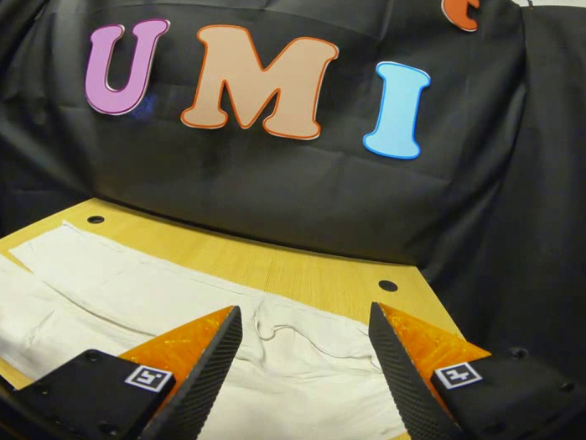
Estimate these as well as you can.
### Depth estimate for the black cloth wall at [522, 222], please. Don't use digits.
Fifty-eight centimetres.

### Distance of point [459, 88] from the lens? Don't use digits.
Fifty-seven centimetres.

